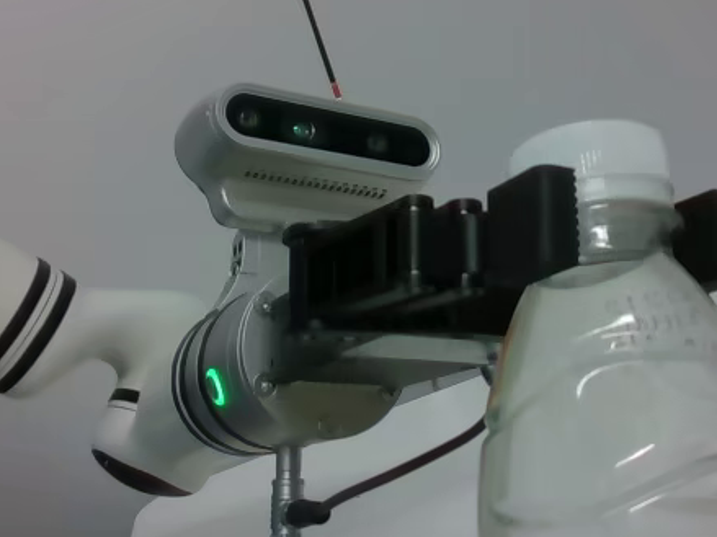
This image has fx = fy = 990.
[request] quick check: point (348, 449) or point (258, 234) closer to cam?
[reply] point (258, 234)
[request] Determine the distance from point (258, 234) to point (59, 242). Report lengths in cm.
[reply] roughly 44.6 centimeters
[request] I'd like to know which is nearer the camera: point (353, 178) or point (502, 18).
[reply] point (353, 178)
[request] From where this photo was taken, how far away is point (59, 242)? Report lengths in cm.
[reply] roughly 75.8 centimeters
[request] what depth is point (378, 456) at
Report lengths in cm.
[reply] roughly 70.3 centimeters
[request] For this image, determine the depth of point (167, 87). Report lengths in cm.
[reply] roughly 74.7 centimeters
